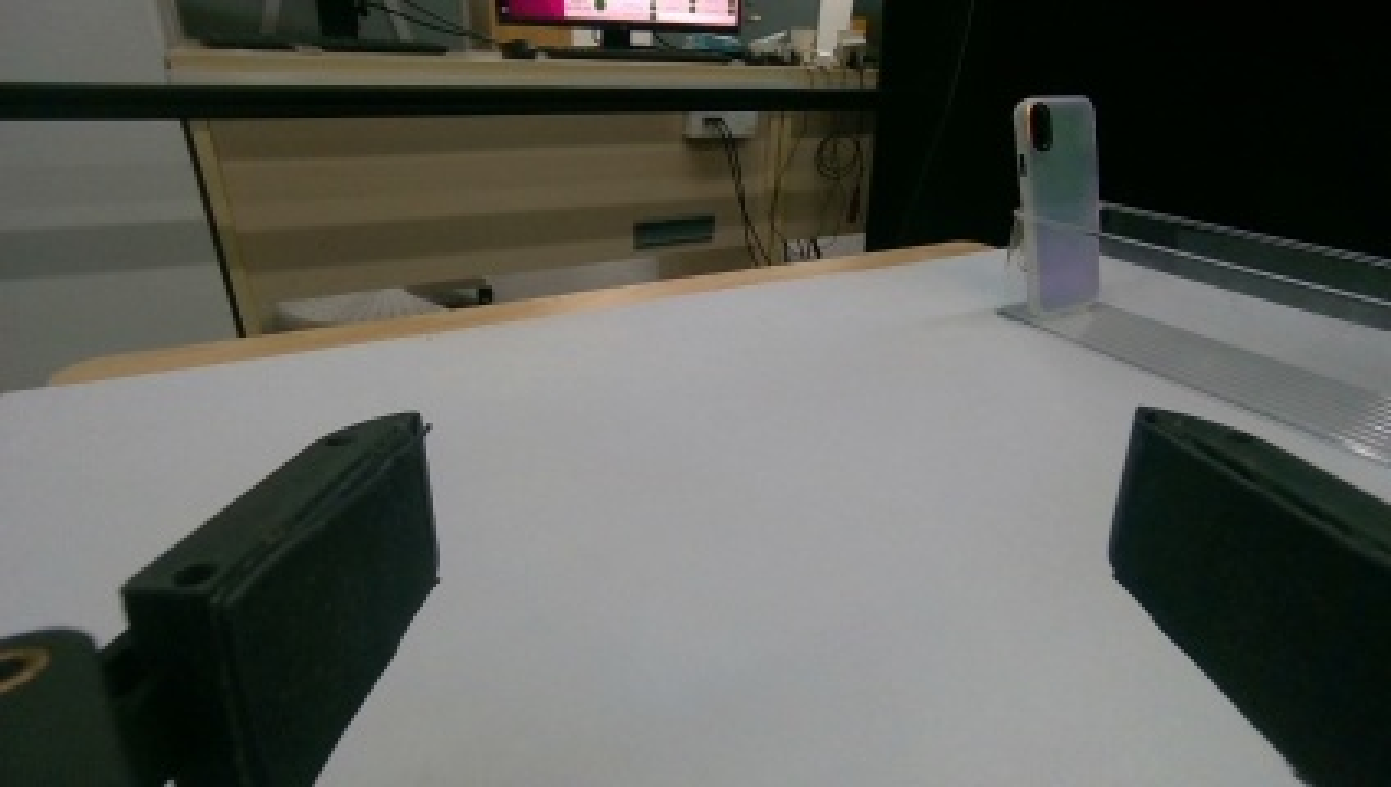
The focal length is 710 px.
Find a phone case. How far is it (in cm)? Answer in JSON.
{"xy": [1051, 198], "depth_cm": 48.0}
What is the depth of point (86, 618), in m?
0.219
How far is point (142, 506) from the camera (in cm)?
27.2
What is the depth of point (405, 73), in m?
1.267
